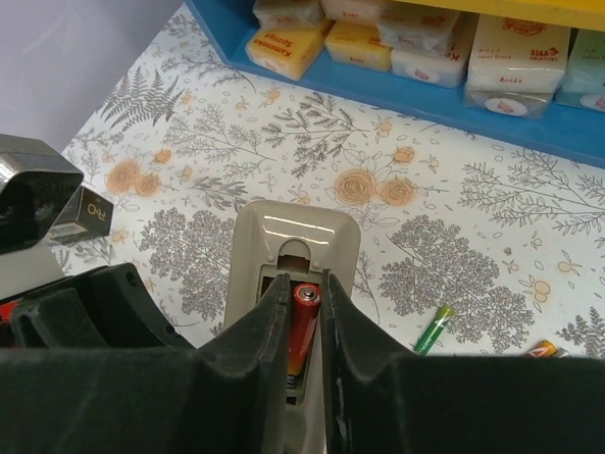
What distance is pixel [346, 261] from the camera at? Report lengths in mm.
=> 152 mm
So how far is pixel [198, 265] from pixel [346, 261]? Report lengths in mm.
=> 277 mm
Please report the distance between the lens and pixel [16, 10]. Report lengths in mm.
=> 456 mm
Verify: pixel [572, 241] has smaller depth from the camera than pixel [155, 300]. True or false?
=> true
